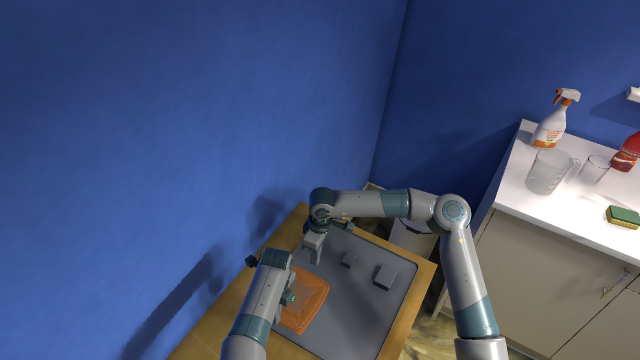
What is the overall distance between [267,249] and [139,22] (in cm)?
55.2

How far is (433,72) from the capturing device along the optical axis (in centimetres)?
198.3

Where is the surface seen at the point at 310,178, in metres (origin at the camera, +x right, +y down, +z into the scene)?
(-0.037, -0.006, 1.629)

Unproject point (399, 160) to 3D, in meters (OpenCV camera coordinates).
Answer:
(0.458, -0.112, 2.392)

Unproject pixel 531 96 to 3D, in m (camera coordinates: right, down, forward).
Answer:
(0.930, -0.367, 1.825)

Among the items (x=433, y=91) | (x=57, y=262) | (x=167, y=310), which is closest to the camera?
(x=57, y=262)

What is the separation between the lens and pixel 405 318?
129.3cm

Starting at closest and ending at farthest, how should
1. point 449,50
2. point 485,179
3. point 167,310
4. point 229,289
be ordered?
1. point 167,310
2. point 229,289
3. point 449,50
4. point 485,179

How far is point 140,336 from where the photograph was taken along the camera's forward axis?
99.2cm

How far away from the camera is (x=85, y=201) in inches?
26.96

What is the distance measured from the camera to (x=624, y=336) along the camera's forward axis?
5.218ft

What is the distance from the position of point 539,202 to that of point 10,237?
1.52 meters

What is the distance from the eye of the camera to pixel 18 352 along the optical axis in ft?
2.25

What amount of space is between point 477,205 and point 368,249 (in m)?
1.10

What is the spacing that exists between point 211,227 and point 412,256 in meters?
0.74

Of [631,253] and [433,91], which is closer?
[631,253]

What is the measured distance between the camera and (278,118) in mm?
1183

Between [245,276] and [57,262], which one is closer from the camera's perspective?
[57,262]

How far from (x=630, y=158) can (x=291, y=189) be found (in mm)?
1322

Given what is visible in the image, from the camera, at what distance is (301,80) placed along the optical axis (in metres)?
1.22

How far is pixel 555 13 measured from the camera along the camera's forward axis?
160.2 cm

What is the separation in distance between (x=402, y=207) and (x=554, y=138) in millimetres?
974

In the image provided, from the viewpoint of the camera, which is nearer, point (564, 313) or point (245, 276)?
point (245, 276)
